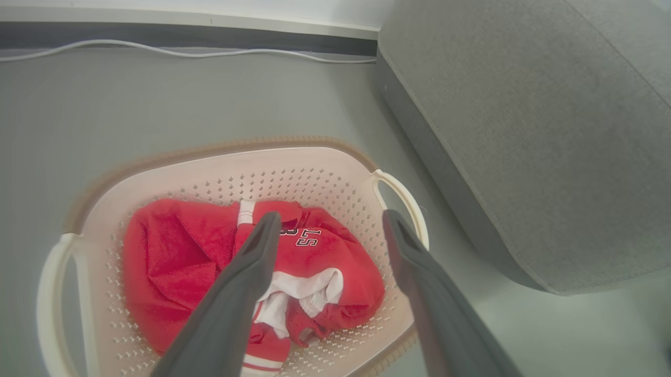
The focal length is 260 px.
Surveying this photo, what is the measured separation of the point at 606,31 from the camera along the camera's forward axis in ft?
0.84

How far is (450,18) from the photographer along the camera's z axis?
377 mm

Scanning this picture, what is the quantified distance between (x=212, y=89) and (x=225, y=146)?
0.988 feet

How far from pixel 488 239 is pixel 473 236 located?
40mm

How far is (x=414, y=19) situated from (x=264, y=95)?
308 mm

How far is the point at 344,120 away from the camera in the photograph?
55.6 centimetres

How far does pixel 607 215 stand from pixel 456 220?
0.27 m

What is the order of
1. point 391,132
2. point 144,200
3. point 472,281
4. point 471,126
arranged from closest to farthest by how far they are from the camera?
point 144,200 → point 471,126 → point 472,281 → point 391,132

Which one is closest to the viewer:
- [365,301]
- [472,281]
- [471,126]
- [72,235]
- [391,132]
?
[72,235]

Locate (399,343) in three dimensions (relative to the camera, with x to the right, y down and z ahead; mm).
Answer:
(56, 129, 225)

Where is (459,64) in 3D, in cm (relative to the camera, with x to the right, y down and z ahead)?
(18.4, -20.1, 37.9)

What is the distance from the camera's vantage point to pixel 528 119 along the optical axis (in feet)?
1.03

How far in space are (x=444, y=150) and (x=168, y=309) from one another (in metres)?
0.44

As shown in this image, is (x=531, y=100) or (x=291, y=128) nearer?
(x=531, y=100)

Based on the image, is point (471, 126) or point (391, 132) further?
point (391, 132)

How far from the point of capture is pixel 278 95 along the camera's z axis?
52.7cm

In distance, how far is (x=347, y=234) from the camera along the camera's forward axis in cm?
35.8

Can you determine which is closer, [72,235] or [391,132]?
[72,235]

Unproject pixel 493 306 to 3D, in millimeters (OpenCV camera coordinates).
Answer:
(285, 198, 459)

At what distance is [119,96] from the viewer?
1.354 feet

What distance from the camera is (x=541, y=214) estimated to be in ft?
1.06

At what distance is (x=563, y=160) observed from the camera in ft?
0.95

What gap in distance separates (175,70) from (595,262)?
0.71 m
